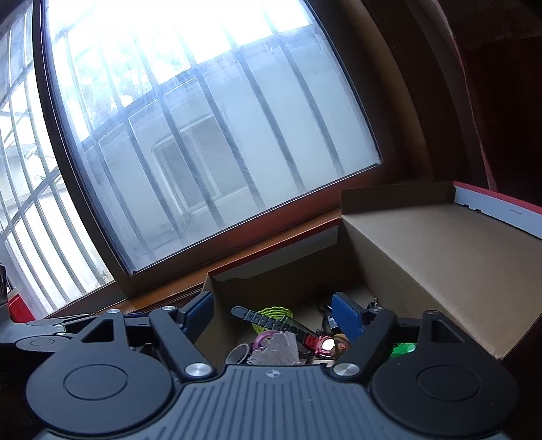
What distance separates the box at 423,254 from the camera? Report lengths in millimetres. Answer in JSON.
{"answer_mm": 220}
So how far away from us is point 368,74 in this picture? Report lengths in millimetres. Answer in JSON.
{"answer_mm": 426}
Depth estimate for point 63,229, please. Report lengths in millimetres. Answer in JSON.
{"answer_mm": 623}
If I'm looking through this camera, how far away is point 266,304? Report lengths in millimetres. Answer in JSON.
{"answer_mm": 430}
